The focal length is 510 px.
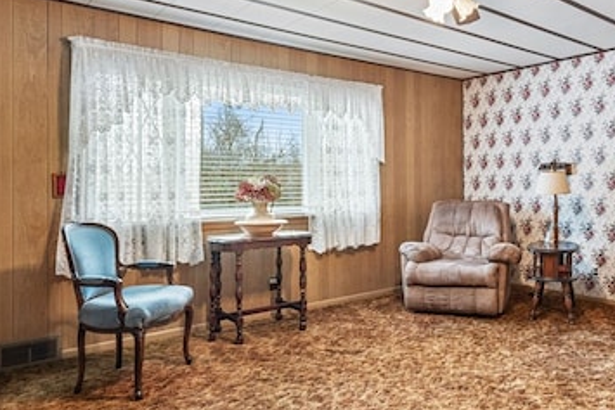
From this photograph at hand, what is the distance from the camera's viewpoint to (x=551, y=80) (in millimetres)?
4810

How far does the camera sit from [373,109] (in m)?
5.10

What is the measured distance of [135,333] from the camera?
10.1 feet

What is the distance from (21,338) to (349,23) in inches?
122

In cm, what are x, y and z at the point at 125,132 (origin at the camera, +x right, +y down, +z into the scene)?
(-126, -53, 395)

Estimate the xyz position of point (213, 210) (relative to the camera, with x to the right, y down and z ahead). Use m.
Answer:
(-0.73, 0.03, 4.46)

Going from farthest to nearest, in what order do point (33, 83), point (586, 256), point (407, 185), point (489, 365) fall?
point (407, 185)
point (586, 256)
point (33, 83)
point (489, 365)

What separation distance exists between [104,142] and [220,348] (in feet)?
5.47

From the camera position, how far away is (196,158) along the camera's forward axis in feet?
14.1

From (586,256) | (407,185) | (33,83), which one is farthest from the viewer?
(407,185)

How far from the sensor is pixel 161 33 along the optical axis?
4.14 metres

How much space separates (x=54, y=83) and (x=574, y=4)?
3.59 m

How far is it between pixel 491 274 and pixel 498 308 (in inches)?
12.0

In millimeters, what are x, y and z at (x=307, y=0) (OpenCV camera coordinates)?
(17, -1391, 3450)

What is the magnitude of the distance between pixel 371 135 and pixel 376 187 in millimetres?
533

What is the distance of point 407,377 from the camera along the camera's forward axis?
3026mm

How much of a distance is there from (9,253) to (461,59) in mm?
3981

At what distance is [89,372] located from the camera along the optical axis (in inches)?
139

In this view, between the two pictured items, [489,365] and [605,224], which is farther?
[605,224]

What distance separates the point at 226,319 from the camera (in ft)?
13.3

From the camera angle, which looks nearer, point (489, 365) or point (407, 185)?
point (489, 365)

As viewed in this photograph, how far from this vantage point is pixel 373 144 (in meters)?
5.12

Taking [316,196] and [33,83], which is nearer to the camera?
[33,83]
